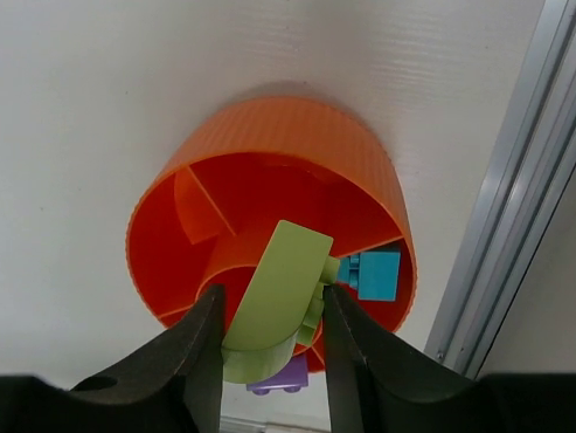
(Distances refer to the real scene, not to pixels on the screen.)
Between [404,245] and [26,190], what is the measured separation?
28.1 centimetres

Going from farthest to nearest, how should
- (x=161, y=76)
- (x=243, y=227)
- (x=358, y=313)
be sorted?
(x=161, y=76) > (x=243, y=227) > (x=358, y=313)

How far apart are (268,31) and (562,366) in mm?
291

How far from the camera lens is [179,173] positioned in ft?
0.939

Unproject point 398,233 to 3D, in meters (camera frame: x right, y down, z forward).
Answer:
(0.050, 0.008, 0.207)

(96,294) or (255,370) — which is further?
(96,294)

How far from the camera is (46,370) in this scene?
467mm

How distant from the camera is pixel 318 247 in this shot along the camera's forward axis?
0.154m

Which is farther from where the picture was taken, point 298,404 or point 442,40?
point 298,404

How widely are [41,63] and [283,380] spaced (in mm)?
240

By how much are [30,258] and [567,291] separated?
41.3cm

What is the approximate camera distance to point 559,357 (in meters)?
0.317

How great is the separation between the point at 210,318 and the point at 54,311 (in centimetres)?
36.8

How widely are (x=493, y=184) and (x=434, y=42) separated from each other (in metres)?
0.108

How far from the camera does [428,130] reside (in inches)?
10.97

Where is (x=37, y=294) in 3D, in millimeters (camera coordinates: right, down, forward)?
(-223, 69, 403)

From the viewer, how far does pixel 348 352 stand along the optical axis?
92 millimetres

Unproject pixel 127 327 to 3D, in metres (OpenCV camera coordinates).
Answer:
(-0.145, 0.100, 0.413)

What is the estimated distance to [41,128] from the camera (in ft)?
1.017

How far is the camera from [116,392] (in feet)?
0.207

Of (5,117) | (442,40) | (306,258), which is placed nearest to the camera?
(306,258)

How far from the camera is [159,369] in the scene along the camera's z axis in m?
0.079

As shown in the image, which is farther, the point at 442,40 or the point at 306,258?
the point at 442,40
